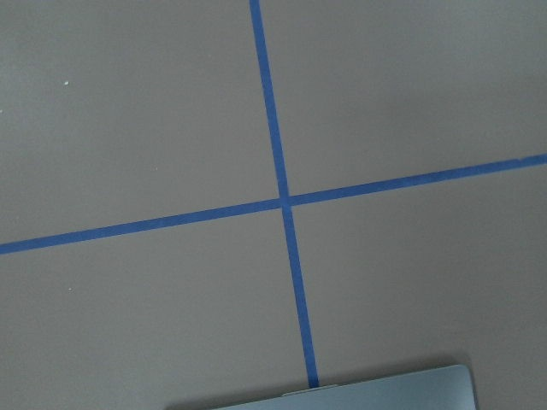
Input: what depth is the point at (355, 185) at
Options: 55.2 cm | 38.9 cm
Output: 38.9 cm
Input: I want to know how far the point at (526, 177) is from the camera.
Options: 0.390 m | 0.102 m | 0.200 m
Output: 0.390 m
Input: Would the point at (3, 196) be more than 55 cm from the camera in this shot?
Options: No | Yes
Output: No
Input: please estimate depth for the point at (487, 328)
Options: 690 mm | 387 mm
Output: 387 mm
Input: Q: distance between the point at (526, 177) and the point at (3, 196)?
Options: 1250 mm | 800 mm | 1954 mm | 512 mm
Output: 512 mm
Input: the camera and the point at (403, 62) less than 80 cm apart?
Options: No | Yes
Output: Yes
